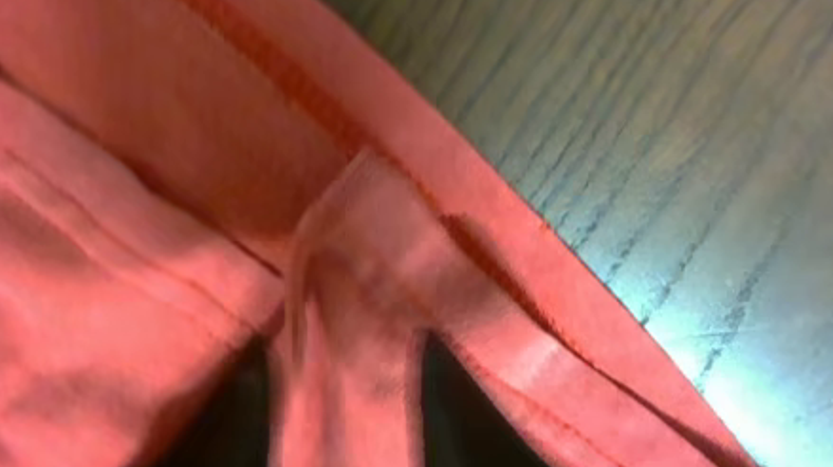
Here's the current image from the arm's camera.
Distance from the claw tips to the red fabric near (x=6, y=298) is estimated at 3 inches.
